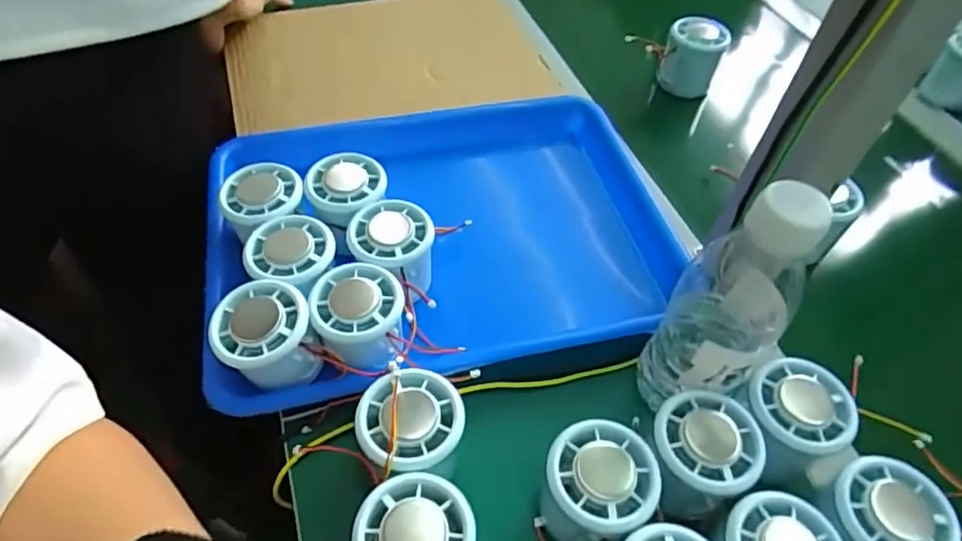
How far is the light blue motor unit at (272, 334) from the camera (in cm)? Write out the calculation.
Opposite edges: (207, 335), (314, 336)
True size ≈ 6.5 cm
Size in the image = √((314 − 207)² + (336 − 335)²) = 107 px
Focal length ≈ 600 px
Distance = focal length × true size / size in the image = 600 × 6.5 / 107 = 36.4 cm
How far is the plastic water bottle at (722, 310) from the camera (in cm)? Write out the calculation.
Opposite edges: (776, 181), (656, 411)
True size ≈ 14.4 cm
Size in the image = √((776 − 656)² + (411 − 181)²) = 259 px
Distance = focal length × true size / size in the image = 600 × 14.4 / 259 = 33.4 cm
